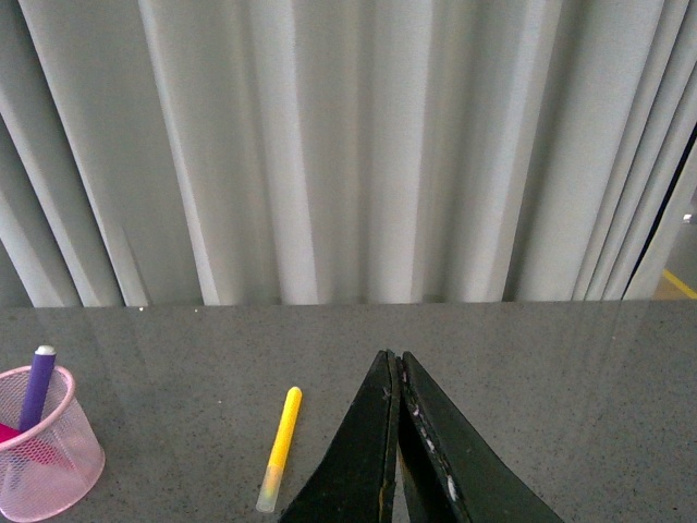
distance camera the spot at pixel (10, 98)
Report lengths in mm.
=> Approximately 467 mm.
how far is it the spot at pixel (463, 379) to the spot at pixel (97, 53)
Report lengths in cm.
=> Approximately 55 cm.
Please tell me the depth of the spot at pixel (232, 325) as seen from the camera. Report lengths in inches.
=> Approximately 24 in.
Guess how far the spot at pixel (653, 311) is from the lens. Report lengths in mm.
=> Approximately 609 mm.
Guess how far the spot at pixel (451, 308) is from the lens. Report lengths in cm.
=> Approximately 63 cm.
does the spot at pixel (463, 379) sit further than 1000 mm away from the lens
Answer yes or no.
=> No.
